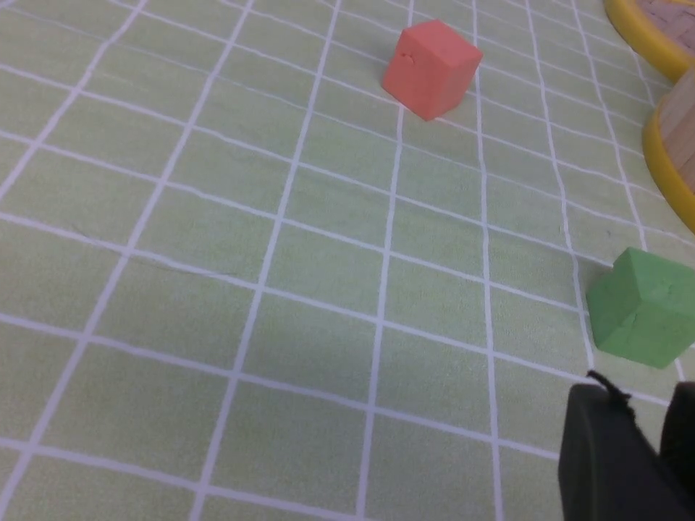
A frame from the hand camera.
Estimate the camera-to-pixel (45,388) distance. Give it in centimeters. 20.0 cm
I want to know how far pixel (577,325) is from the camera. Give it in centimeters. 29.1 cm
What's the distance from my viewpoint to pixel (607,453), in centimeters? 8.5 cm
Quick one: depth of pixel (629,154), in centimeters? 41.3 cm
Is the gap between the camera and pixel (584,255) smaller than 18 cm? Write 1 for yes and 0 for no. 0
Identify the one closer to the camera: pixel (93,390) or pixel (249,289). pixel (93,390)
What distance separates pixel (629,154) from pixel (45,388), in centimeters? 36.1 cm
